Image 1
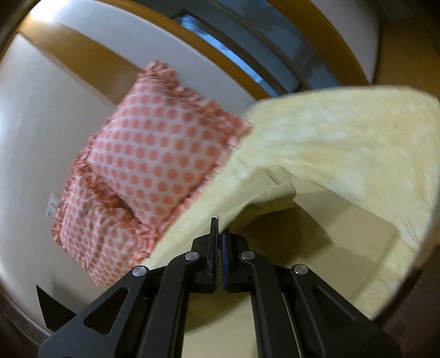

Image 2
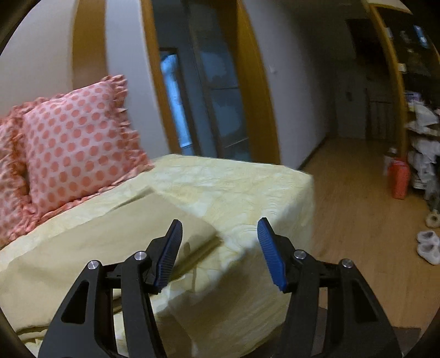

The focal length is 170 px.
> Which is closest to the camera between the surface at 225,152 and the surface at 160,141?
the surface at 160,141
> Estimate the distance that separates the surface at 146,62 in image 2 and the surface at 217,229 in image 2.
about 29.5 in
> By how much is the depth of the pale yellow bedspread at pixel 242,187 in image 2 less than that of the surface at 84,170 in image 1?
11.0 in
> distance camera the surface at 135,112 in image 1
about 15.8 in
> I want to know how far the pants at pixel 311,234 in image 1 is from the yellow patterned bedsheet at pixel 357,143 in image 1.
about 3.9 in
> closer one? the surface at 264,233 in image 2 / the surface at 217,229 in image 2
the surface at 264,233 in image 2
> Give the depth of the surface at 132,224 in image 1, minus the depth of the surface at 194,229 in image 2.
15.8 in
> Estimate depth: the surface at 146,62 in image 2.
about 21.9 in
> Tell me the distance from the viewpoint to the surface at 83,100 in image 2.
about 13.6 in
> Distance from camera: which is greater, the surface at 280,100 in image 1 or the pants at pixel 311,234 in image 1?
the surface at 280,100 in image 1
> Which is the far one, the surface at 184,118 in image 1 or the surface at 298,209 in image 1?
the surface at 184,118 in image 1
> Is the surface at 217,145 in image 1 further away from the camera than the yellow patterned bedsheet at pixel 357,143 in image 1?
yes
